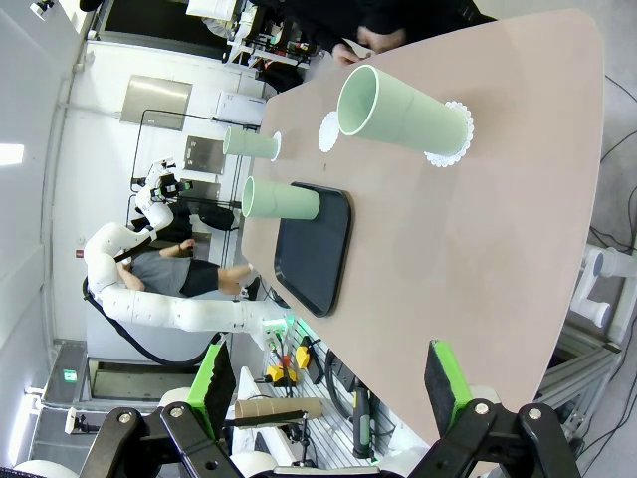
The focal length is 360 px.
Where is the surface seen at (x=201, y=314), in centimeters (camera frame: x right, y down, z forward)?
(-38.6, 20.8, 109.5)

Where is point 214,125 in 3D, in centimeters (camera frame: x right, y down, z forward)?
(-135.8, -154.0, 421.7)

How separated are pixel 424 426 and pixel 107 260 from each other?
1.04m

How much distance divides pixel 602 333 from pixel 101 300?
1.60 metres

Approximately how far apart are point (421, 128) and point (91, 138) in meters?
4.51

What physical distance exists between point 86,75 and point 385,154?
4528 millimetres

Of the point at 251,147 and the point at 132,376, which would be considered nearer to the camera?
the point at 251,147

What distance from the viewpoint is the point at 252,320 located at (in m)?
1.20

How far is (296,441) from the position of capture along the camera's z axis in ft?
3.55

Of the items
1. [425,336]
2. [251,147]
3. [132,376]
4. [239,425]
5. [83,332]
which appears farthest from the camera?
[132,376]

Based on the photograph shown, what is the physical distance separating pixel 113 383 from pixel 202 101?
14.662 ft

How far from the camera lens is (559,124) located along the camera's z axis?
317 millimetres

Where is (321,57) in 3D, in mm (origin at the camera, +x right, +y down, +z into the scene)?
(-8, -1688, 2883)

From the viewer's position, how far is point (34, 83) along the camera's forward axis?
2.33 m

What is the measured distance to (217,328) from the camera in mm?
1143

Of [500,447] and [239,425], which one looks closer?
[500,447]

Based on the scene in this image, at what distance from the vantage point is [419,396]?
1.570 feet

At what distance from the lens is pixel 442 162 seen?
1.570 feet

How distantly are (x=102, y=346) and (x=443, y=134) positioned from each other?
15.519 ft

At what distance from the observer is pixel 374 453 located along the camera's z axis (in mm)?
762

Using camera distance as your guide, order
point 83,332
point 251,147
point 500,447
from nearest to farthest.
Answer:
1. point 500,447
2. point 251,147
3. point 83,332

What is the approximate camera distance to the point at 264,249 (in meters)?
1.11
